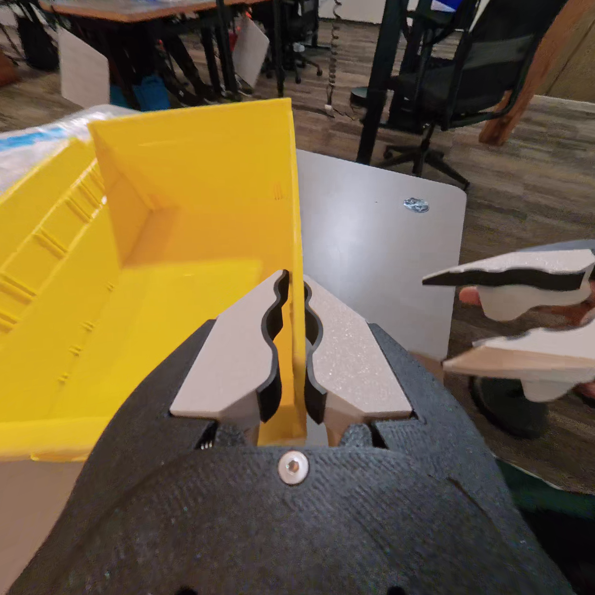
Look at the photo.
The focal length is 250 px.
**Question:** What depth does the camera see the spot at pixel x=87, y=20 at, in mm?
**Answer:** The camera is 1597 mm from the spot at pixel x=87, y=20.

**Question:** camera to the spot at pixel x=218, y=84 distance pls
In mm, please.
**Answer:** Looks like 2536 mm.

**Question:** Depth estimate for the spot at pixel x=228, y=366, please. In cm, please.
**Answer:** 7.6 cm, roughly.

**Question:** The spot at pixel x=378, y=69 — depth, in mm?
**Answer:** Roughly 1190 mm from the viewpoint.

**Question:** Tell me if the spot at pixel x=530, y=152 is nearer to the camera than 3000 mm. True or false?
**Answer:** True

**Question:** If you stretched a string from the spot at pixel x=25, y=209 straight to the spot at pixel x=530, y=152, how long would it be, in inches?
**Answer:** 117.2 in

